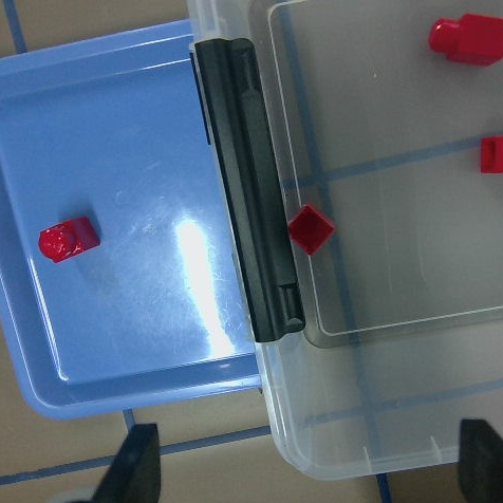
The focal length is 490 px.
Width-wise, the tiny bright red plastic block at x=311, y=227 comes in at 3.2 centimeters.
